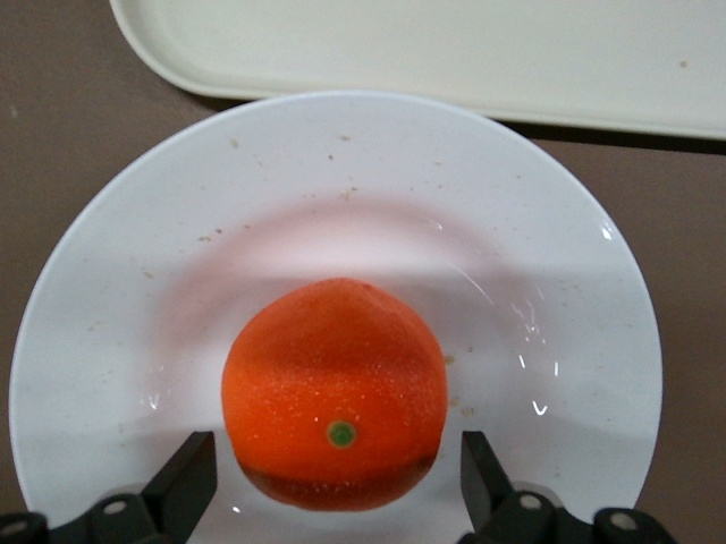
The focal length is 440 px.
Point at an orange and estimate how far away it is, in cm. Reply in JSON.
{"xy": [335, 397], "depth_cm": 12.1}
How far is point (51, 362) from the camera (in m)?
0.146
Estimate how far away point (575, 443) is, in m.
0.174
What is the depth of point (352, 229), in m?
0.163
